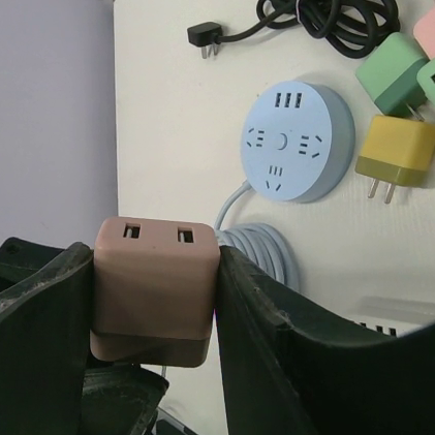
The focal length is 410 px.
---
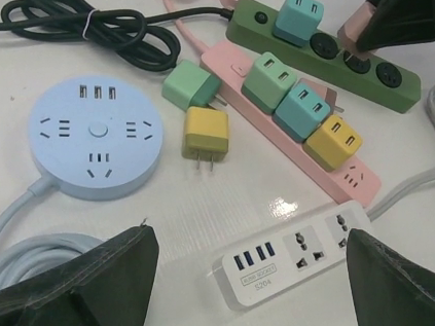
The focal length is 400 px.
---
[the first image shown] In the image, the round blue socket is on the right.
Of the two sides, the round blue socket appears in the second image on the left.
